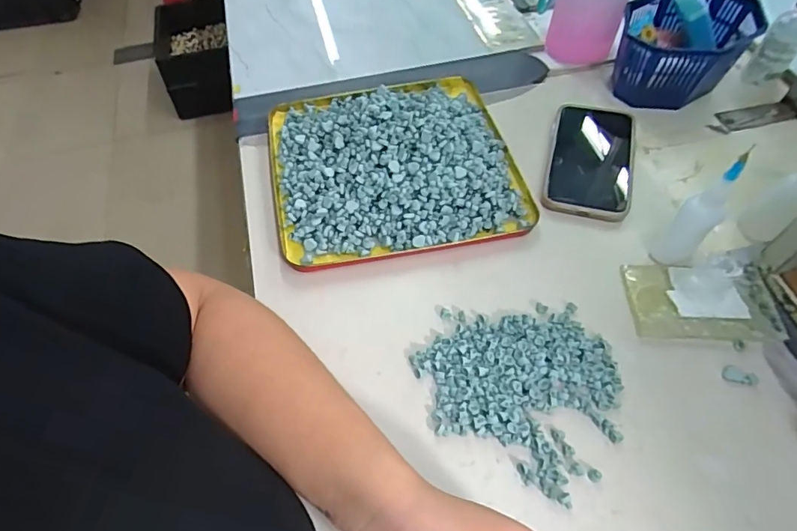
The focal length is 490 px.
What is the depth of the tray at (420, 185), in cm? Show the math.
Opposite edges: (275, 220), (523, 178)
True size ≈ 25.5 cm
Apparent size = √((523 − 275)² + (220 − 178)²) = 252 px
Depth = focal length × true size / apparent size = 490 × 25.5 / 252 = 49.6 cm
